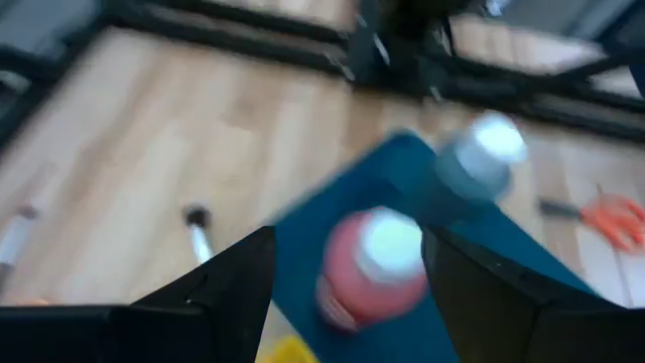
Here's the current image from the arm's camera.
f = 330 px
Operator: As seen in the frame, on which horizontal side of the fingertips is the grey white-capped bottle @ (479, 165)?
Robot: right
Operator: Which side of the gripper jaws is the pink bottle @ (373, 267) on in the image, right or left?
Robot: right
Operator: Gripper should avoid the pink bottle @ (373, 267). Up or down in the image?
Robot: up
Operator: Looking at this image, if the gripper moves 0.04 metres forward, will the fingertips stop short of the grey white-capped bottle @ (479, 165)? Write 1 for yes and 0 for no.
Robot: 1
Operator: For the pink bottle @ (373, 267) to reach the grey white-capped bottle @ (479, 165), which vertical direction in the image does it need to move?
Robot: up
